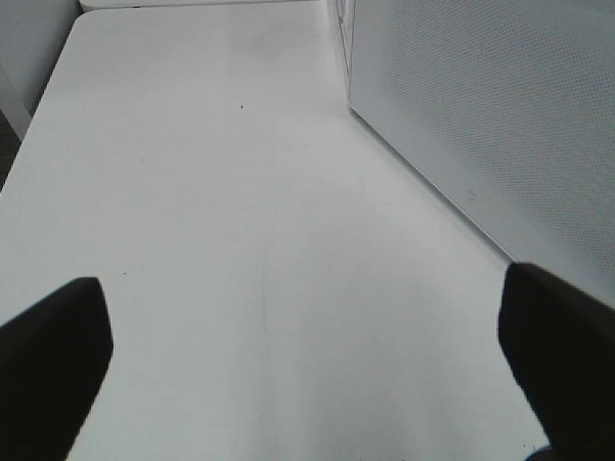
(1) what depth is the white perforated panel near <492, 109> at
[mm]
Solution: Around 360 mm
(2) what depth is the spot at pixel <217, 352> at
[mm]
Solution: Around 375 mm
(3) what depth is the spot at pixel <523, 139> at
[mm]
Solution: Around 346 mm
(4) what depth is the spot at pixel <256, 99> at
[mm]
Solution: Around 562 mm
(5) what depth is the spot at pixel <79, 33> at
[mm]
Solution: Around 656 mm
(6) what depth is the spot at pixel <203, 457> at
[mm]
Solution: Around 331 mm
